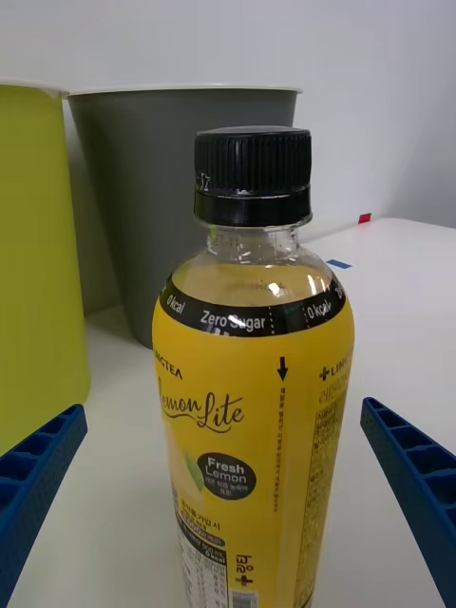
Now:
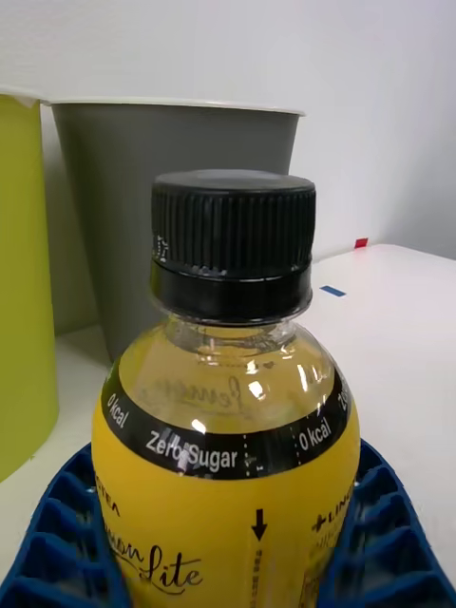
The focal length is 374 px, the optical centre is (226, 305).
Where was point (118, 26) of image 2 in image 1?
[121, 18]
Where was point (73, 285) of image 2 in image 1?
[93, 269]
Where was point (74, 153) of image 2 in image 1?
[93, 140]
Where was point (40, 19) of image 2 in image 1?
[50, 17]
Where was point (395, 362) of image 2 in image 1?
[401, 324]
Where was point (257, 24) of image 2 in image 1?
[253, 6]
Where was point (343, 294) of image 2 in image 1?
[349, 266]
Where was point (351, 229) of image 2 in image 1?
[354, 205]
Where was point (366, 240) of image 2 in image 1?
[369, 215]
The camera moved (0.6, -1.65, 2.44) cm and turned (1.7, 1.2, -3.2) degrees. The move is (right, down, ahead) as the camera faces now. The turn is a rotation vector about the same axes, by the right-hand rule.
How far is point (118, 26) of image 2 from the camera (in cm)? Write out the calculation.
In image 1: (121, 18)
Lens distortion: small
With the camera's turn undone = (121, 18) rotated by (-1.7, -1.2, 3.2) degrees = (131, 28)
Parallax in x = 131 - 118 = 13 px
Pixels from centre = 131 - 226 = -95 px
Depth = (focal length * move right - pixels from centre * move ahead) / parallax = (374 * 0.6 - (-95) * 2.44) / 13 = (224.4 - (-231.8)) / 13 = 456.2 / 13 = 35.1 cm
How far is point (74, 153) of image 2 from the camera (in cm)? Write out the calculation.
In image 1: (93, 140)
Lens distortion: small
With the camera's turn undone = (93, 140) rotated by (-1.7, -1.2, 3.2) degrees = (95, 145)
Parallax in x = 95 - 74 = 21 px
Pixels from centre = 95 - 226 = -131 px
Depth = (focal length * move right - pixels from centre * move ahead) / parallax = (374 * 0.6 - (-131) * 2.44) / 21 = (224.4 - (-319.64)) / 21 = 544.04 / 21 = 25.9 cm
